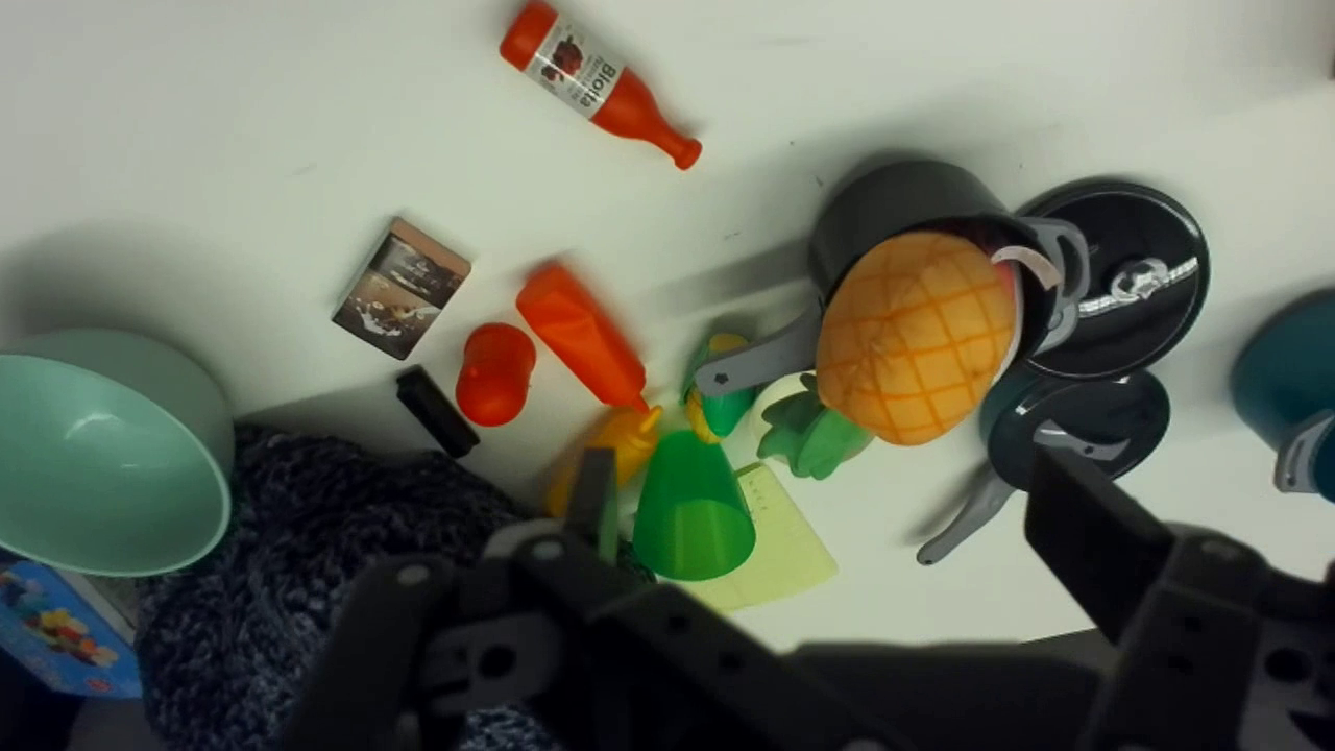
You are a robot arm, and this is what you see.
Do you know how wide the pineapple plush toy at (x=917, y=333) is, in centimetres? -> about 7.8 centimetres
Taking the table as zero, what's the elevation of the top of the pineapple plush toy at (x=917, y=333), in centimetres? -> about 14.7 centimetres
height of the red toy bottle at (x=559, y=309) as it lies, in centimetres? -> about 3.4 centimetres
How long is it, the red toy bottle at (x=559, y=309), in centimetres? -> about 9.7 centimetres
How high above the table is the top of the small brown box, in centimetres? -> about 2.2 centimetres
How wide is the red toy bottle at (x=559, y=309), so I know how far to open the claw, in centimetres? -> about 3.8 centimetres
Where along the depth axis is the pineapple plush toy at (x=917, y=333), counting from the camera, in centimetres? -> about 32.3 centimetres
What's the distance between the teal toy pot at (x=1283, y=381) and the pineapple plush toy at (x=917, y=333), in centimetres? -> about 31.1 centimetres
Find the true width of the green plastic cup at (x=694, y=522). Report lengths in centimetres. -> about 7.3 centimetres
